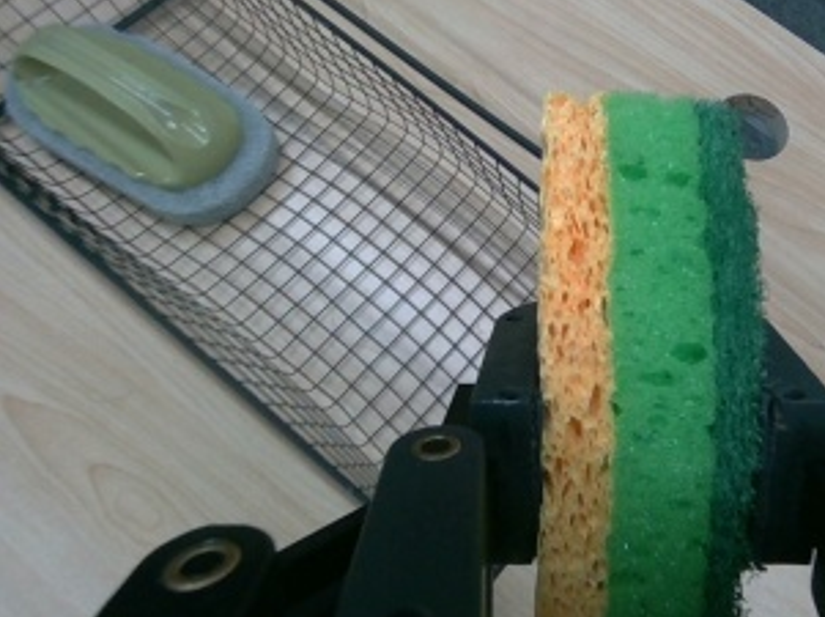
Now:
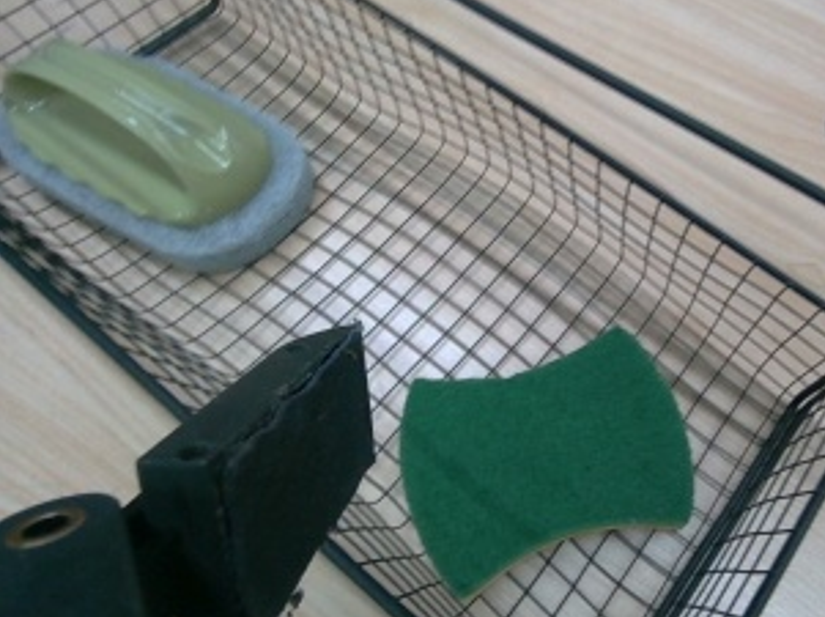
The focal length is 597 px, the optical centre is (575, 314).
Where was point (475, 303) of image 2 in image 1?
[409, 258]
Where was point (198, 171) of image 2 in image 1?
[183, 146]
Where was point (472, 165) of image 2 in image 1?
[412, 142]
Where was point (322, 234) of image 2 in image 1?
[286, 196]
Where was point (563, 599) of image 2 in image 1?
hidden
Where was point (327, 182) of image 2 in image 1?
[289, 151]
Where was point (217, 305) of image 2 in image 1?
[201, 253]
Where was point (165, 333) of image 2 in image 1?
[161, 275]
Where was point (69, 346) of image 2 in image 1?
[83, 281]
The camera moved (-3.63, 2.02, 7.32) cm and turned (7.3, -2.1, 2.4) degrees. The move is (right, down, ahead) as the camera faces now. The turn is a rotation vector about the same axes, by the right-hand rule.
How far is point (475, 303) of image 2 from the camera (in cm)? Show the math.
In image 1: (409, 258)
Lens distortion: small
With the camera's turn undone = (409, 258) rotated by (-7.3, 2.1, -2.4) degrees = (432, 341)
Shift in x = 432 - 475 = -43 px
Pixels from centre = 432 - 575 = -143 px
Depth = (focal length · move right - pixels from centre · move ahead) / shift = (597 · (-3.63) - (-143) · 7.32) / (-43) = (-2167.11 - (-1046.76)) / (-43) = -1120.35 / (-43) = 26.1 cm
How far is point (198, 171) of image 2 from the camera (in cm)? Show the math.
In image 1: (183, 146)
Lens distortion: small
With the camera's turn undone = (183, 146) rotated by (-7.3, 2.1, -2.4) degrees = (218, 244)
Shift in y = 244 - 171 = 73 px
Pixels from centre = 244 - 314 = -70 px
Depth = (focal length · move down - pixels from centre · move ahead) / shift = (597 · 2.02 - (-70) · 7.32) / 73 = (1205.94 - (-512.4)) / 73 = 1718.34 / 73 = 23.5 cm
